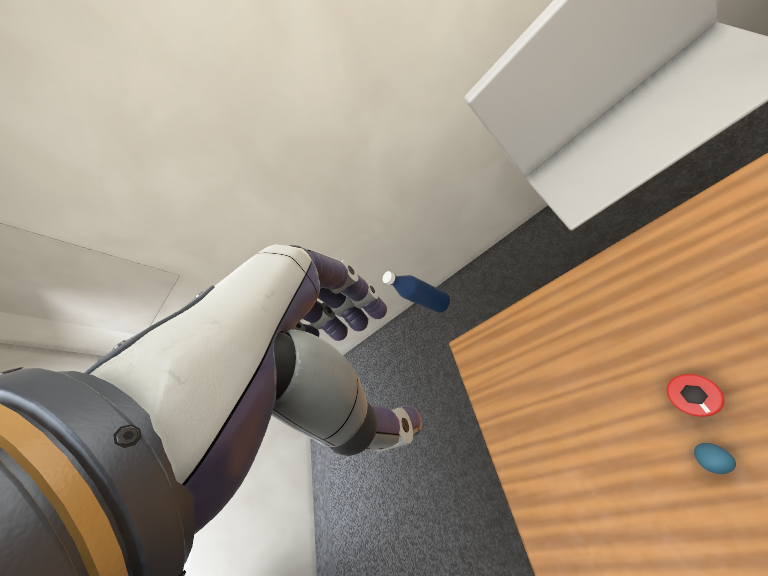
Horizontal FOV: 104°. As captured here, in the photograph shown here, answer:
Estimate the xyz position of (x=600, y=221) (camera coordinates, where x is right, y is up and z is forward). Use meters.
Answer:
(1.003, 0.308, 1.390)

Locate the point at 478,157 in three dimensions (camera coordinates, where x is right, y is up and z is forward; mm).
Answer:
(406, 561, 1291)

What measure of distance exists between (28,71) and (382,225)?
1.196 metres

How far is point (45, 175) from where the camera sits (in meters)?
1.012

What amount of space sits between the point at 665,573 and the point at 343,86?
135.4 cm

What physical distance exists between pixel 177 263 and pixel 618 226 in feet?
6.618

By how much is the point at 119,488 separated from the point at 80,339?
2349 millimetres

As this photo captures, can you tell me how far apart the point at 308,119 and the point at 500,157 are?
818 mm

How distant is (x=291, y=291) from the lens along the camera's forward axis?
0.111m

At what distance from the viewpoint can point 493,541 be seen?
1303mm

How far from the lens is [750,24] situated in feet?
3.570

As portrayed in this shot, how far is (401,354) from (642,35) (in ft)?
5.761

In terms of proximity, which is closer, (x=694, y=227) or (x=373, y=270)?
(x=694, y=227)

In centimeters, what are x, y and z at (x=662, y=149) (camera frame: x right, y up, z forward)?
(58.5, 29.1, 63.1)

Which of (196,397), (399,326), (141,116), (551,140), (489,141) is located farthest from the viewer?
(399,326)

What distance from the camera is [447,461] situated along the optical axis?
1563 mm

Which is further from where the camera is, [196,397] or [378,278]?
[378,278]

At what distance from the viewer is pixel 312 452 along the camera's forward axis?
93.78 inches

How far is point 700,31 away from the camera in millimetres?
635

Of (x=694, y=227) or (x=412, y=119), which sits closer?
(x=694, y=227)

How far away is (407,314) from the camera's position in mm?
2098

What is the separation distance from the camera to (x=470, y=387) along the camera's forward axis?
80.8 centimetres

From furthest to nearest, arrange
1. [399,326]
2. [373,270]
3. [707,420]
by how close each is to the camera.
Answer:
[399,326], [373,270], [707,420]
